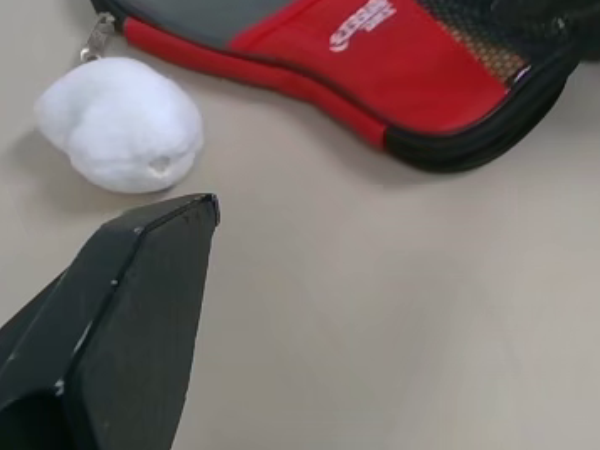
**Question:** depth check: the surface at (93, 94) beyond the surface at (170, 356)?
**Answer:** yes

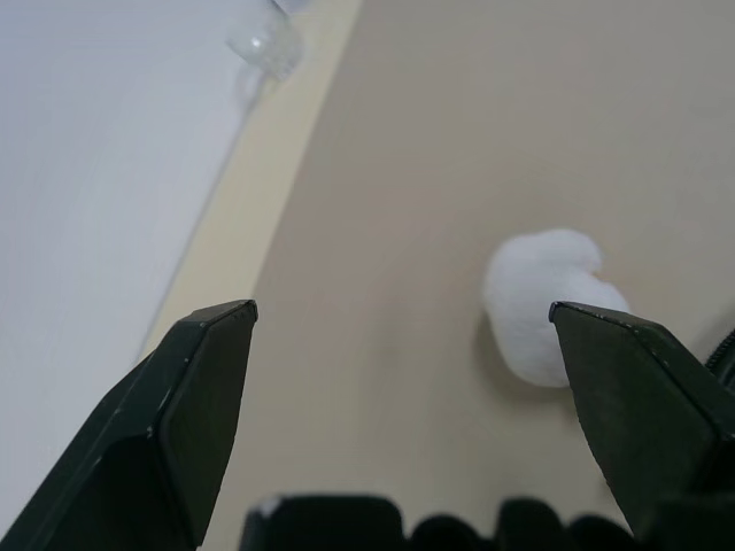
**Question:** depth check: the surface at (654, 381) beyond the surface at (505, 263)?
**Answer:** no

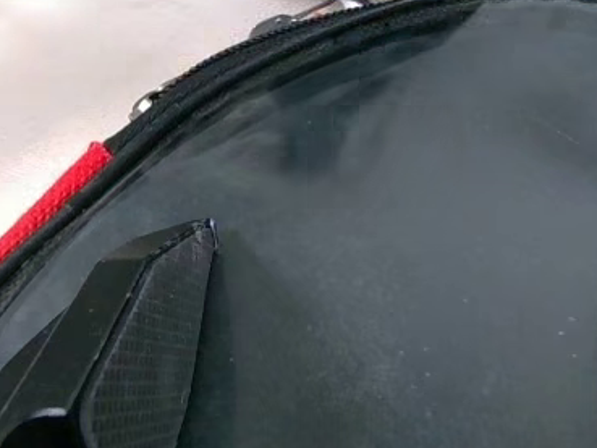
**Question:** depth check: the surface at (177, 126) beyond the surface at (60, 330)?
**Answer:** yes

